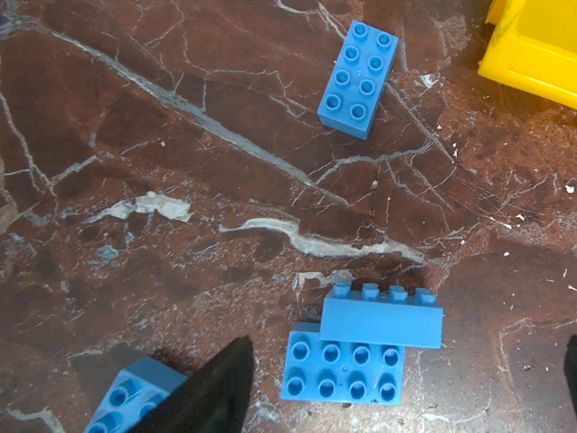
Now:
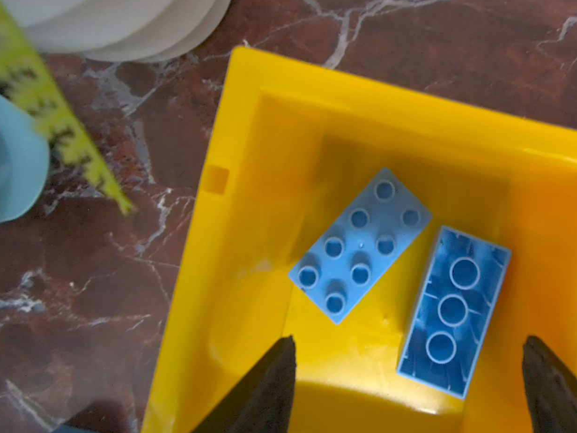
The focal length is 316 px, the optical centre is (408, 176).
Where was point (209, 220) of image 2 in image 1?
out of view
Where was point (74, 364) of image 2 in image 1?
[365, 2]
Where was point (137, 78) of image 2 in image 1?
out of view
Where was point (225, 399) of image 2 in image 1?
on the gripper
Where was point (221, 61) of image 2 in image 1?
out of view
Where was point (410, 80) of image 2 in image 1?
out of view
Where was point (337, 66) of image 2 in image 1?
out of view
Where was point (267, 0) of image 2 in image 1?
out of view
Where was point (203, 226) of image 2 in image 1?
out of view
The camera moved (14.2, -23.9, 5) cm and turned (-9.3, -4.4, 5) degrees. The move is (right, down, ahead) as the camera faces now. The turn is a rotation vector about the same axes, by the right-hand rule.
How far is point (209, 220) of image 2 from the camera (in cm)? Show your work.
Same point in image 1: out of view, so can't triangulate
Depth by eye ≈ 8.6 cm
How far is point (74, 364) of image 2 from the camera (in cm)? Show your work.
Same point in image 1: (365, 2)
Lens distortion: small, but non-square pixels can throw off triangulation
Depth by eye ≈ 15.8 cm
